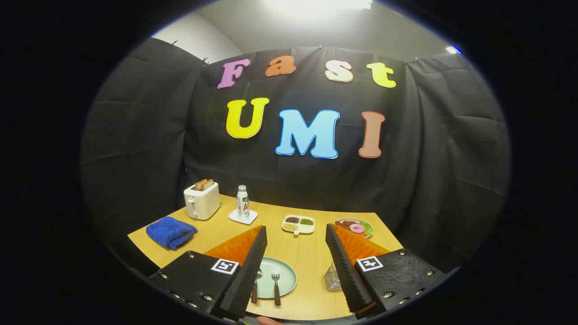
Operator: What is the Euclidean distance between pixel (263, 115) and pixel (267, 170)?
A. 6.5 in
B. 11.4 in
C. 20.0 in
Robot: B. 11.4 in
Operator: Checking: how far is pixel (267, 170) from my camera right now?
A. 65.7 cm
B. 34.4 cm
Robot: A. 65.7 cm
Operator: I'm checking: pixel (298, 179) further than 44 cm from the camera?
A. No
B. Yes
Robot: B. Yes
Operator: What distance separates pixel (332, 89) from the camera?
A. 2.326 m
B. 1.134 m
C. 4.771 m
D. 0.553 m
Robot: D. 0.553 m
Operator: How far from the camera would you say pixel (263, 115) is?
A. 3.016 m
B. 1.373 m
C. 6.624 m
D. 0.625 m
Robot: D. 0.625 m
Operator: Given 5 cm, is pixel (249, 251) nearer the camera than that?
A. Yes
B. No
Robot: B. No
